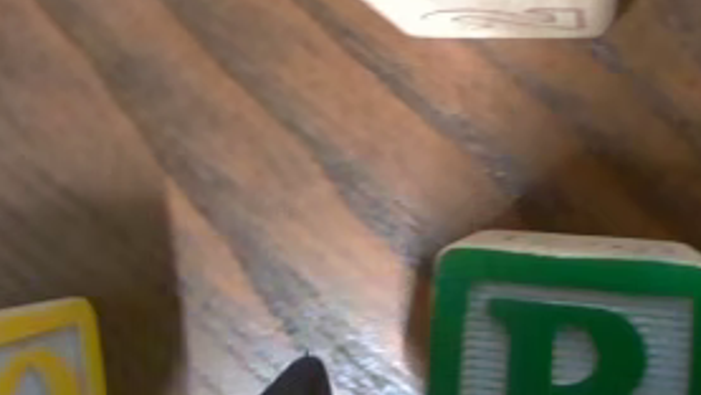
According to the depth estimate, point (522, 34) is 0.108 metres from the camera.
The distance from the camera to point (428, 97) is 0.116 metres.
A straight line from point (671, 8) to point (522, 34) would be 0.021 metres long.
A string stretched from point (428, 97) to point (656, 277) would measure 0.047 metres.
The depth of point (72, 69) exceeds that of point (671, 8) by 0.026 metres.
